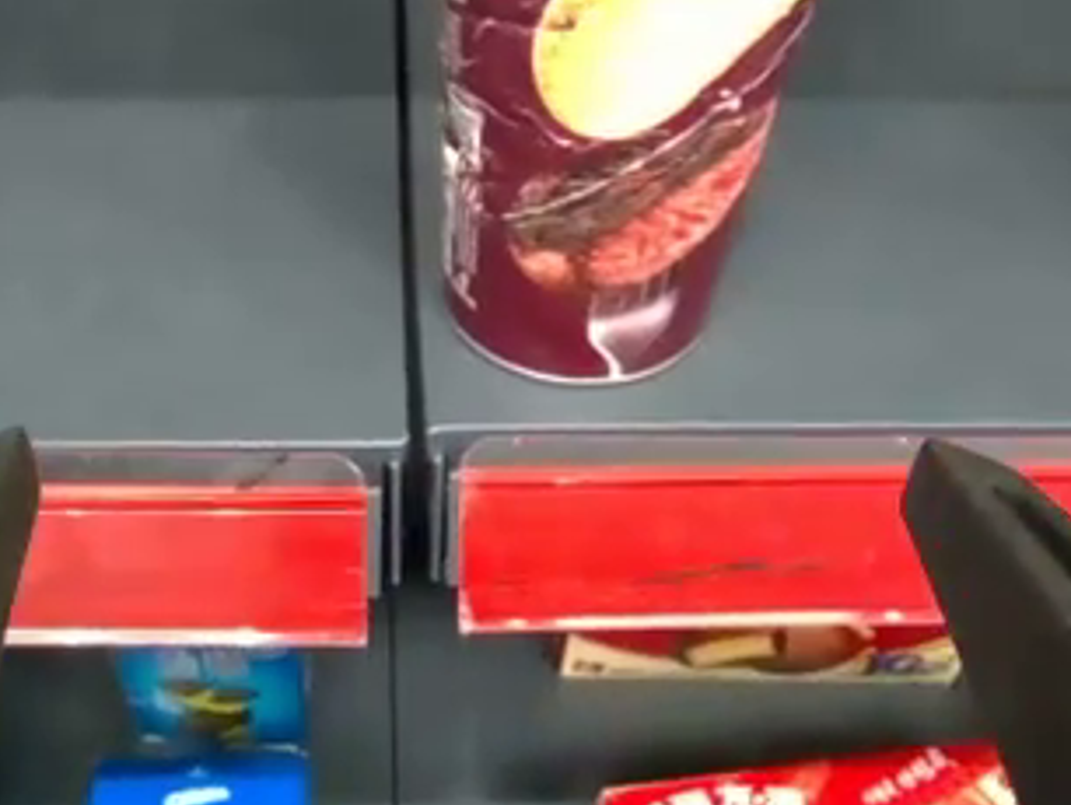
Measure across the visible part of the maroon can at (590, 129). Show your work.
True size ≈ 6.5 cm
Edge pixels: (446, 129), (771, 129)
Size in pixels = 771 - 446 = 325 px
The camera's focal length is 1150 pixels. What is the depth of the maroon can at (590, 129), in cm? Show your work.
Depth = focal length * true size / size in pixels = 1150 * 6.5 / 325 = 23.0 cm
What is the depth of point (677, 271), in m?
0.24
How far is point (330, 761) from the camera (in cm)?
62.2
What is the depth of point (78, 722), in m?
0.62
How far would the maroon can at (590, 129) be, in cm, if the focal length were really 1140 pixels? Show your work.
Depth = focal length * true size / size in pixels = 1140 * 6.5 / 325 = 22.8 cm
